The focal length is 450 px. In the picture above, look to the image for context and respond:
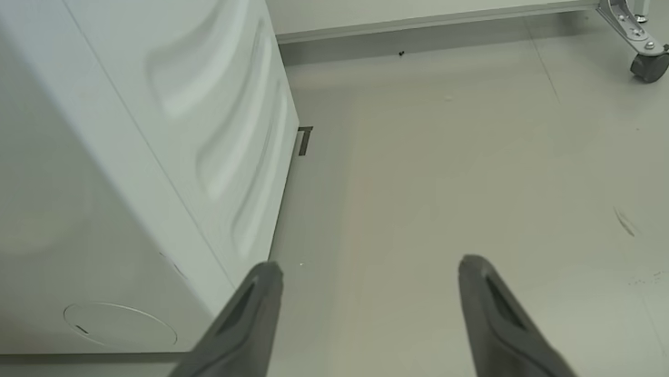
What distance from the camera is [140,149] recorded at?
33.1 centimetres

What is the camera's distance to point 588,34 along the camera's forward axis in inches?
30.89

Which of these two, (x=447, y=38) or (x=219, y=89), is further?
(x=447, y=38)

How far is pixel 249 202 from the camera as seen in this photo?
1.700 ft

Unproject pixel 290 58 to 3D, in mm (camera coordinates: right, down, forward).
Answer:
(-90, -269, 932)

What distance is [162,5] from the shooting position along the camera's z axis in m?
0.367

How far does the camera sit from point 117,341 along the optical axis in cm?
47.3

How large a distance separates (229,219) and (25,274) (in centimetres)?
17.9

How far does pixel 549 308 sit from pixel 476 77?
1.471 ft

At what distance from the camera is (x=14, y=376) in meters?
0.541

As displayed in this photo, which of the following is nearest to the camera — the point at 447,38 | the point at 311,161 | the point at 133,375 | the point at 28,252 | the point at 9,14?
the point at 9,14

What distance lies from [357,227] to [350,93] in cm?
31.5

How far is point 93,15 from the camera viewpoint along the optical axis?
29.1 centimetres

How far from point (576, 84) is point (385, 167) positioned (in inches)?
13.91

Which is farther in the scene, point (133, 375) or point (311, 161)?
point (311, 161)

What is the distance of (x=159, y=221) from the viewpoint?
0.346m

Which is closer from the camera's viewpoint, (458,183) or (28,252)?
(28,252)

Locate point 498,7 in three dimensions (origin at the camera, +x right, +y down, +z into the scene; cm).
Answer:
(28.5, -31.5, 75.3)

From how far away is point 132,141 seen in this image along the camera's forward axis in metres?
0.321

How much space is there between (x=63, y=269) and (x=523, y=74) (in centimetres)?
71.3

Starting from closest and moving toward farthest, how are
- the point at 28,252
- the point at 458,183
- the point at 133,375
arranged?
1. the point at 28,252
2. the point at 133,375
3. the point at 458,183

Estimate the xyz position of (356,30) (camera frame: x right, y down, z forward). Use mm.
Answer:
(41, -287, 811)

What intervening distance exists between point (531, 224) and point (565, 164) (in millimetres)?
121
